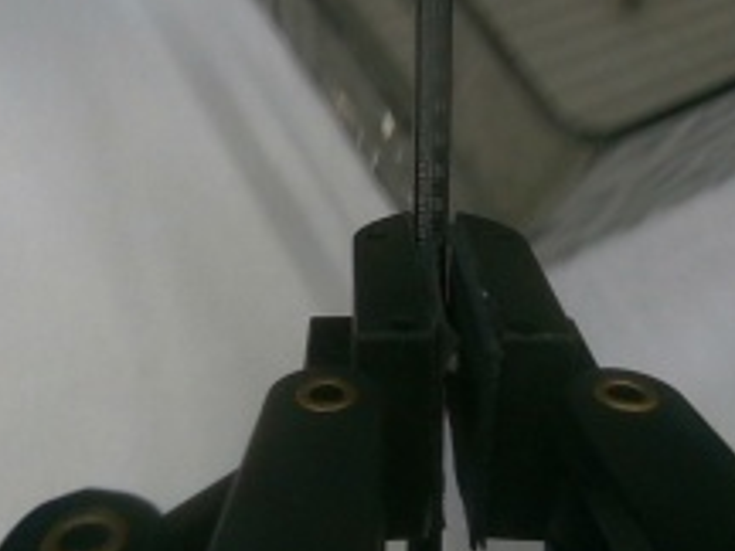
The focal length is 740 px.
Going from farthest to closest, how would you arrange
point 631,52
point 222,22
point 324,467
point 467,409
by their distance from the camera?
1. point 631,52
2. point 222,22
3. point 467,409
4. point 324,467

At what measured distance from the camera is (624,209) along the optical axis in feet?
0.65

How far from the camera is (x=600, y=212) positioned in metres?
0.19

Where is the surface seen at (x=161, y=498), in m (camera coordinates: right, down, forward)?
(-0.046, 0.049, 0.165)

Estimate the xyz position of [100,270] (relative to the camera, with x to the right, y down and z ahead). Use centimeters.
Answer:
(-6.8, -0.1, 18.6)

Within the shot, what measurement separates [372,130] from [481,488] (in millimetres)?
136

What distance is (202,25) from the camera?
0.751ft

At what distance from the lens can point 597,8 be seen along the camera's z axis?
263 mm

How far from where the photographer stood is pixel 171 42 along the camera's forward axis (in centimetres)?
22.3

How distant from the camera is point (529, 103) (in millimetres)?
138

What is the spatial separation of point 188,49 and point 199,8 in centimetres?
1.8

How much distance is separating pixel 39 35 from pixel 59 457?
12.6 centimetres

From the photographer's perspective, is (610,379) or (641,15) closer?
(610,379)

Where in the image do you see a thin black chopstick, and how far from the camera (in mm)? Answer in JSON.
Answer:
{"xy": [430, 39], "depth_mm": 92}

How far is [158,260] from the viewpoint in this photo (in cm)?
19.0

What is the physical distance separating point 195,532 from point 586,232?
0.16 meters

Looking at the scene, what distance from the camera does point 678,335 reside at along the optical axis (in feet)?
0.69

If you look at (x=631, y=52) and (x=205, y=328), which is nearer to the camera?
(x=205, y=328)
